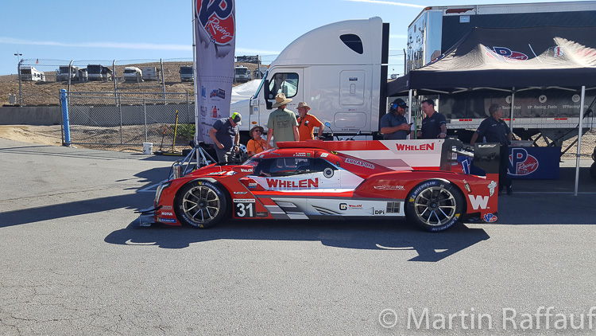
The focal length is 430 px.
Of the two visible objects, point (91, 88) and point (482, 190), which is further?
point (91, 88)

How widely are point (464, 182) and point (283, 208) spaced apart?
2334mm

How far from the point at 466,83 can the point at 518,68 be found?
3.18 feet

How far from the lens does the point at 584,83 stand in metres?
7.54

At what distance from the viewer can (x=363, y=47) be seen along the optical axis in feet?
33.7

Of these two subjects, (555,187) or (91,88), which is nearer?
(555,187)

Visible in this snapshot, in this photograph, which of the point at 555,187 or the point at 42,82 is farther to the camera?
the point at 42,82

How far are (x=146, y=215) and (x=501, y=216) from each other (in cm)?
532

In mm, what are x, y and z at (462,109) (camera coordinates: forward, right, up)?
(11133, 4252, 1506)

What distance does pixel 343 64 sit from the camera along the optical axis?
34.0 feet

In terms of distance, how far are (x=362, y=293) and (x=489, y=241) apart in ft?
7.71

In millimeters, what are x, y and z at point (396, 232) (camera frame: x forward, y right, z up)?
(5609, 1275, -831)

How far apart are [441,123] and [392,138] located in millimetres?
880

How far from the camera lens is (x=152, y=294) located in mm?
3646

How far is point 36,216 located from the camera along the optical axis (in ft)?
21.7

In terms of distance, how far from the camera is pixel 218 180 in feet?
18.7

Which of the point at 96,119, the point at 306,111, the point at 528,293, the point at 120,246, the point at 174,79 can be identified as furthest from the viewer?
the point at 174,79

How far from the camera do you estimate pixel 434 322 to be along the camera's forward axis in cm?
320

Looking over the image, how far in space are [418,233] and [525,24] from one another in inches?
331

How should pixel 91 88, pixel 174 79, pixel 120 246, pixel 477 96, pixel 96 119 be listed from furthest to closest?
1. pixel 174 79
2. pixel 91 88
3. pixel 96 119
4. pixel 477 96
5. pixel 120 246

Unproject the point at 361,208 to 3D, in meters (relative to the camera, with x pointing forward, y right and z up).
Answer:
(5.55, 0.82, -0.52)

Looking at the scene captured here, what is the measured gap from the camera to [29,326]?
309cm

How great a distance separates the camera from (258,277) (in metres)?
4.04
